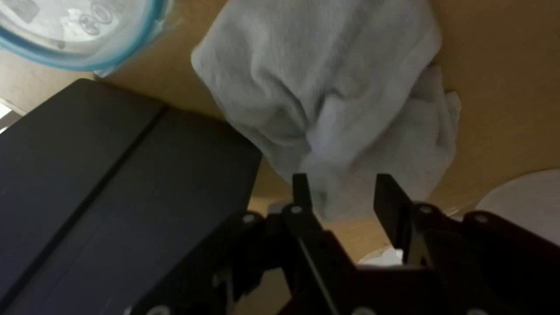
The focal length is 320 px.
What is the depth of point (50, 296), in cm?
17.2
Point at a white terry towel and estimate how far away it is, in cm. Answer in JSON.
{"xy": [309, 66], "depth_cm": 20.8}
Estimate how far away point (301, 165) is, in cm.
25.1
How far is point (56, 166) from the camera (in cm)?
22.7
